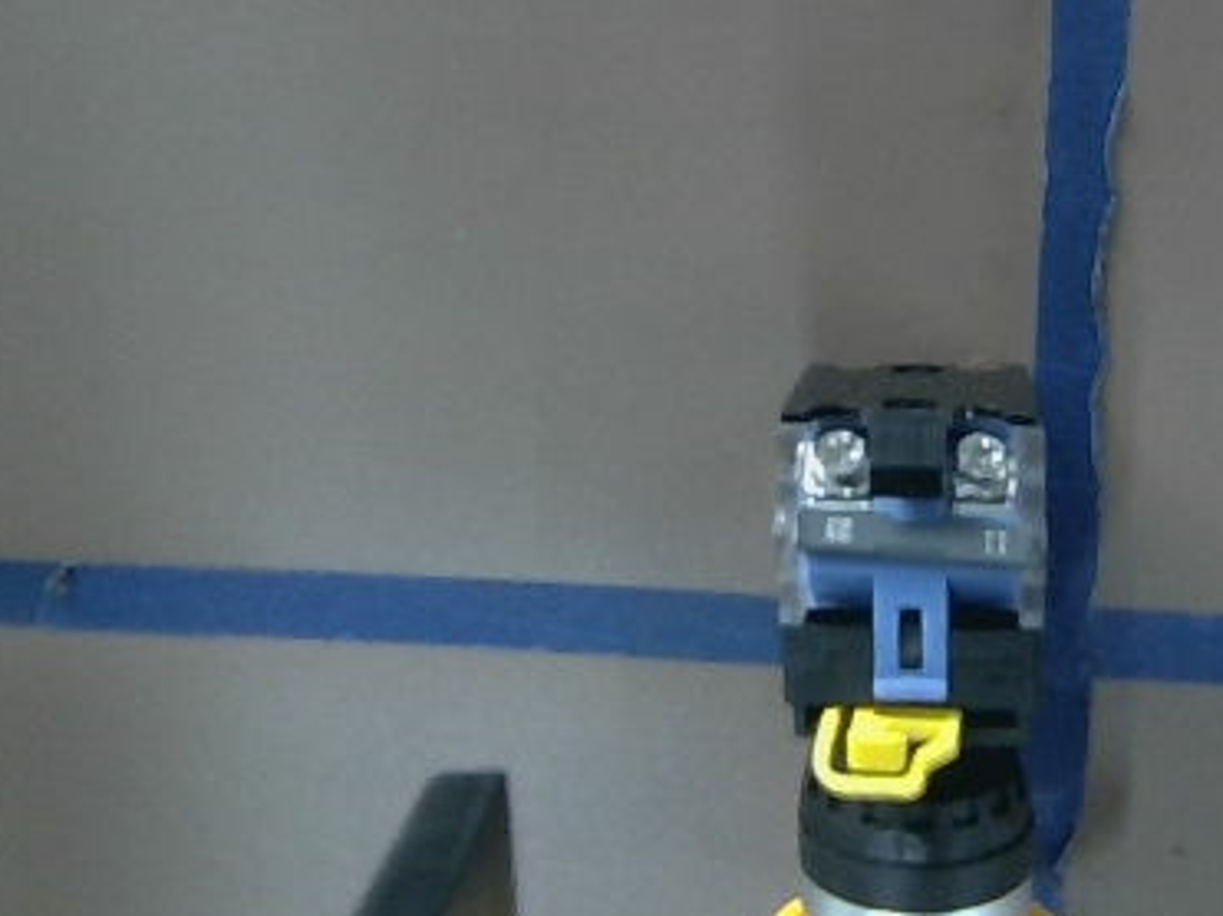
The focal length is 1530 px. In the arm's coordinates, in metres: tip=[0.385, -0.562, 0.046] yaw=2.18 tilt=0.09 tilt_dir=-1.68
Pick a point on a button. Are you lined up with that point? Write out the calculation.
Button: at (908, 729)
Going straight down, the gripper lands at: (942, 775)
Gap right in the picture ≈ -0.004 m
Gap up in the picture ≈ 0.004 m
Picture right, in the arm's axes = (cos(yaw), sin(yaw)) = (cos(2.18), sin(2.18)) = (-0.572, 0.820)
Picture up, in the arm's axes = (-sin(yaw), cos(yaw)) = (-0.820, -0.572)
Move = gap right * picture right + gap up * picture up = -0.004 * (-0.572, 0.820) + 0.004 * (-0.820, -0.572) = (-0.001, -0.006) m
Target = tip + move = (0.385, -0.562) + (-0.001, -0.006) = (0.384, -0.568) m
Distance to move = sqrt((-0.001)^2 + (-0.006)^2) = 0.006 m
Lined up (within 0.02 m)? 0.006 < 0.02, so yes
